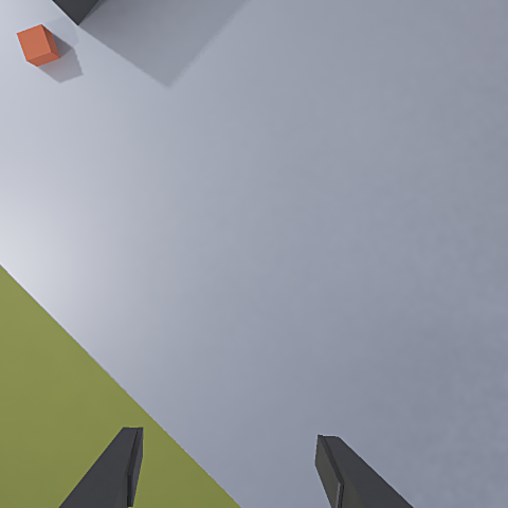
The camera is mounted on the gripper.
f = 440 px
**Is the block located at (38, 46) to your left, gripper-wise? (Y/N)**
Y

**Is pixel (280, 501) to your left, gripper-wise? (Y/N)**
N

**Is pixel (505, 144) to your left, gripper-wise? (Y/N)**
N

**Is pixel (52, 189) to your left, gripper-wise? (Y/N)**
Y

